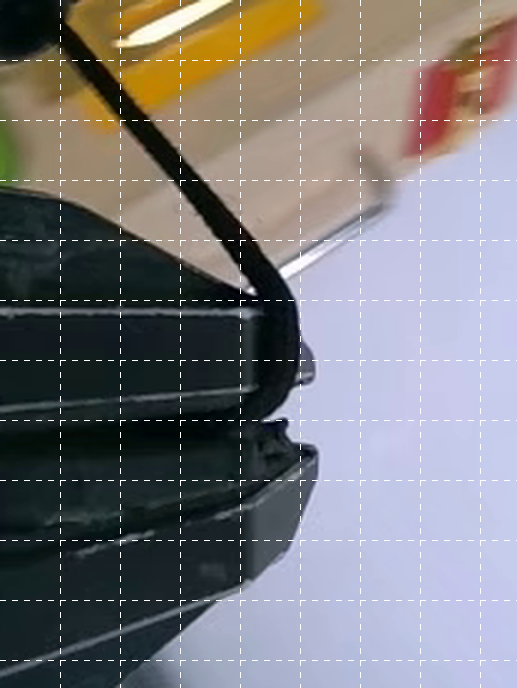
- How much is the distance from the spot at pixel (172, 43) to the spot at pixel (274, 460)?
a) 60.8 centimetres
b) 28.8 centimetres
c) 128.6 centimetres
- b
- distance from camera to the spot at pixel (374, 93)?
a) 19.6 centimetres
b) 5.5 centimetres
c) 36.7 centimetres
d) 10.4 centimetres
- c
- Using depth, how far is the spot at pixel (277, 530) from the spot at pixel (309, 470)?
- 0.8 centimetres.
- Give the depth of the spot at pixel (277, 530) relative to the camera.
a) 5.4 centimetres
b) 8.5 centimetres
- b
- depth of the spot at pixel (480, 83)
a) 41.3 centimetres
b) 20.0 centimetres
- a
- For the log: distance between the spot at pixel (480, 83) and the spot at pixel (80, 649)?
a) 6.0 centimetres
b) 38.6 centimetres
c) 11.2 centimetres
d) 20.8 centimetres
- b
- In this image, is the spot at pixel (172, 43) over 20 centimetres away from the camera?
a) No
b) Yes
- b
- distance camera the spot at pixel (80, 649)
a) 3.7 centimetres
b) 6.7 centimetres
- b
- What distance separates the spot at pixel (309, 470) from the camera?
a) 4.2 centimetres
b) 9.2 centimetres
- b
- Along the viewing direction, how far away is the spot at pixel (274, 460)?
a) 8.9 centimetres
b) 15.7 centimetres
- a
